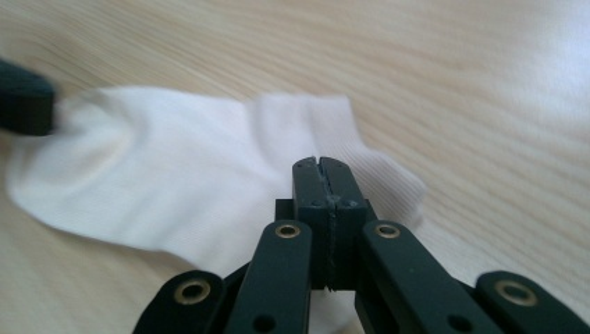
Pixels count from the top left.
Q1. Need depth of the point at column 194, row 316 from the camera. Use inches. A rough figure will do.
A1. Its depth is about 2in.

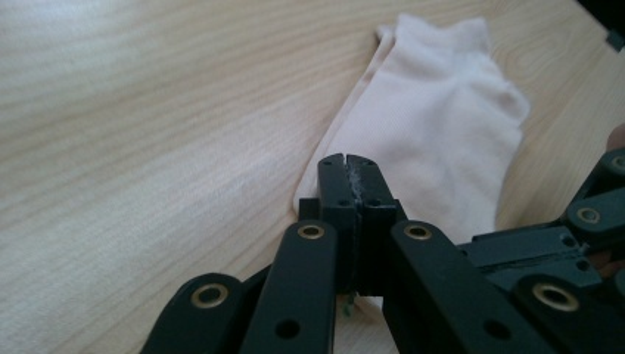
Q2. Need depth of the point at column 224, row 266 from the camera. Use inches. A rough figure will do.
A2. Its depth is about 4in.

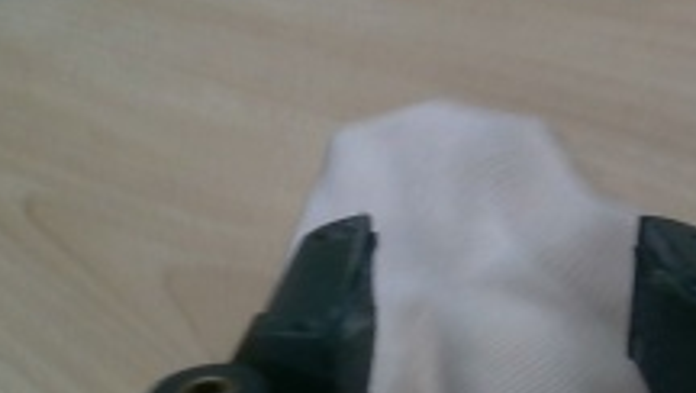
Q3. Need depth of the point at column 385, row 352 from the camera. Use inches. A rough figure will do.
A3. Its depth is about 5in.

